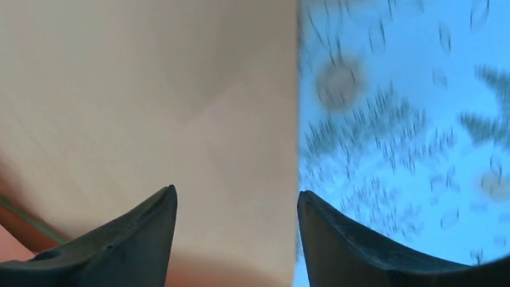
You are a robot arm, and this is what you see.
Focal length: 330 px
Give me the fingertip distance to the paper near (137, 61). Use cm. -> 8.6cm.
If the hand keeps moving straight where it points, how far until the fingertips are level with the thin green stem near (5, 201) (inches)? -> 2.2in.
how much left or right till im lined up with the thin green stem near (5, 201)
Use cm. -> Left: 18.3cm.
